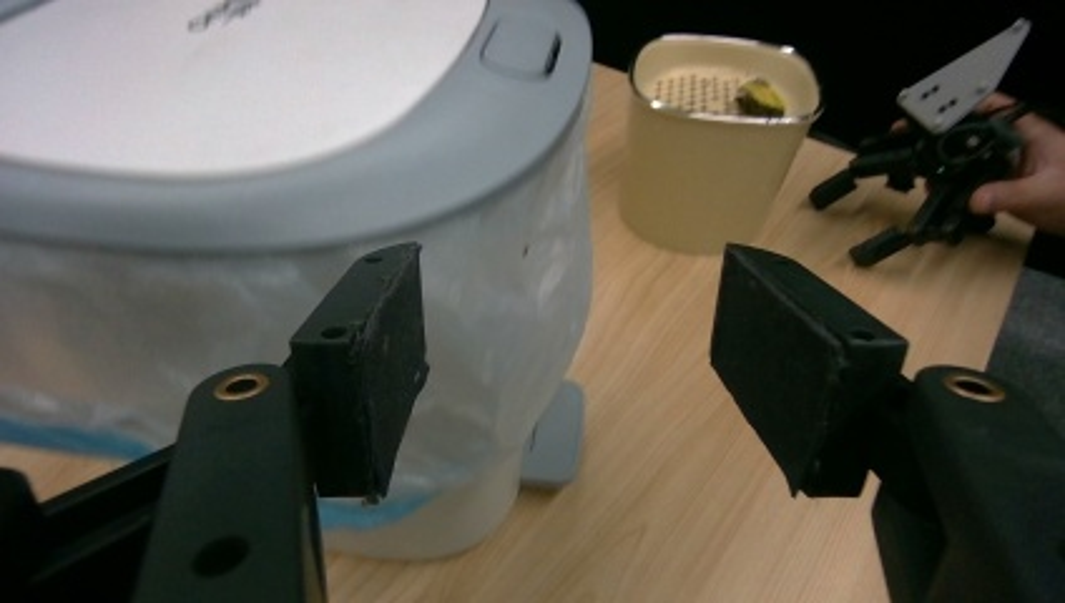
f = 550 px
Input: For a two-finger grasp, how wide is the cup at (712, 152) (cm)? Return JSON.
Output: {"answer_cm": 12.1}
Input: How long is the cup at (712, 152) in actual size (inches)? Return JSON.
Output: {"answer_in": 7.3}
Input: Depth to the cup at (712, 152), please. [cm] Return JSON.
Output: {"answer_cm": 39.6}
